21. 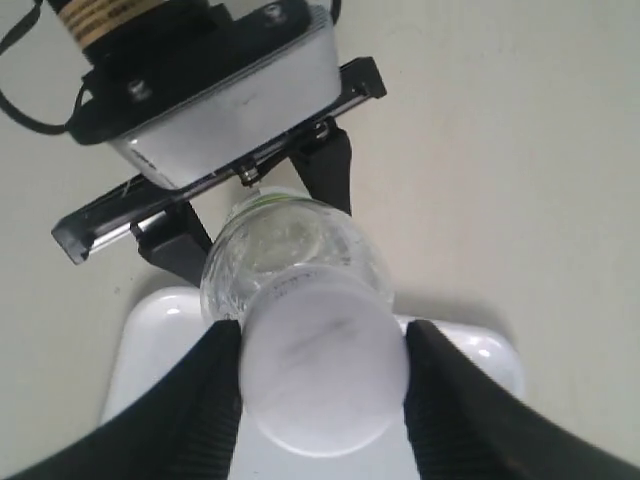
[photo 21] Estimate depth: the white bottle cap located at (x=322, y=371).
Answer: 9.7 centimetres.
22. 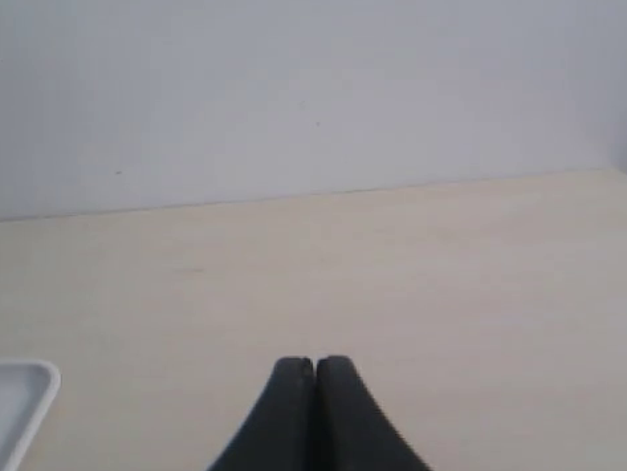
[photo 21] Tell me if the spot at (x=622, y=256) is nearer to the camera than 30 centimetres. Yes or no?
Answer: No.
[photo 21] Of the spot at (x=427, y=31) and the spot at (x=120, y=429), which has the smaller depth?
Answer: The spot at (x=120, y=429).
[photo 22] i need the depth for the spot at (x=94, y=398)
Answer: 43.1 centimetres.
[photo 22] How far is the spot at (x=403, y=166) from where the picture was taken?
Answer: 70.3 centimetres.
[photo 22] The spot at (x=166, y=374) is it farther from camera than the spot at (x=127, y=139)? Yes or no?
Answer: No.
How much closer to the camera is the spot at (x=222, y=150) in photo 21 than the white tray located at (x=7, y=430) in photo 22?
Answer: 25.7 centimetres.
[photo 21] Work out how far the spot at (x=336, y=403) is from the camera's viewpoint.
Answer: 8.8 centimetres.
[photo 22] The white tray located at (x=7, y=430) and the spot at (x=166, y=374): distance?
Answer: 10.1 centimetres.
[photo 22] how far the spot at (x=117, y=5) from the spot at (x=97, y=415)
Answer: 36.7 centimetres.
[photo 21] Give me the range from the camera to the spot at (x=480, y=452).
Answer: 6.8 centimetres.
